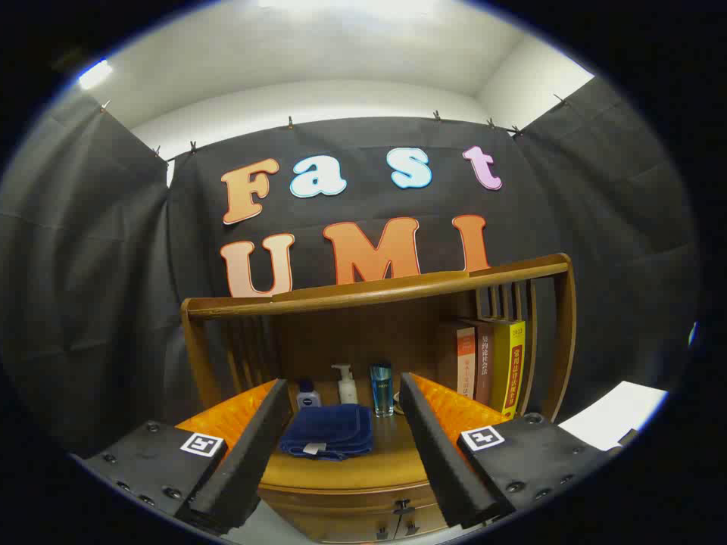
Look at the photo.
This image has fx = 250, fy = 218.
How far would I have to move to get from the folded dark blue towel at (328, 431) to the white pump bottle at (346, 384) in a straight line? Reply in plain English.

Approximately 17.2 centimeters.

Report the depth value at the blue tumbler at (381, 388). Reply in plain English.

55.1 centimeters or so.

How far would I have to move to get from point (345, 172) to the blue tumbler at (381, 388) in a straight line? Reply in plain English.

Approximately 90.7 centimeters.

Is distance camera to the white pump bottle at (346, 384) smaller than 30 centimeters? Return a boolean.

false

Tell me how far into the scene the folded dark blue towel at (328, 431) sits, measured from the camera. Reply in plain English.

It's about 40.0 centimeters away.

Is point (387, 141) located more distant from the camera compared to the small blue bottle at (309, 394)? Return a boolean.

true

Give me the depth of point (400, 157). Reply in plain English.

I'd estimate 98.0 centimeters.

